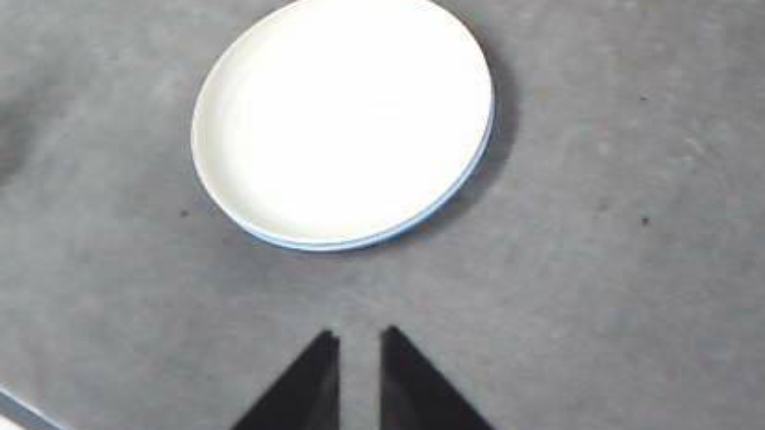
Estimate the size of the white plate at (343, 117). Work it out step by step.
Real span ≈ 20.1 cm
Opposite edges: (205, 188), (480, 50)
Span in pixels = √((480 - 205)² + (188 - 50)²) = 308 px
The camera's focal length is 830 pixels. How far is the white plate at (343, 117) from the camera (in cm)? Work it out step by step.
Depth = focal length · real span / span in pixels = 830 · 20.1 / 308 = 54.2 cm
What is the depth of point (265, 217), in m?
0.528
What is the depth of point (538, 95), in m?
0.550
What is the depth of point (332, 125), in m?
0.565
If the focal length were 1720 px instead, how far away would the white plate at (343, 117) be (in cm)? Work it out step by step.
Depth = focal length · real span / span in pixels = 1720 · 20.1 / 308 = 112.2 cm
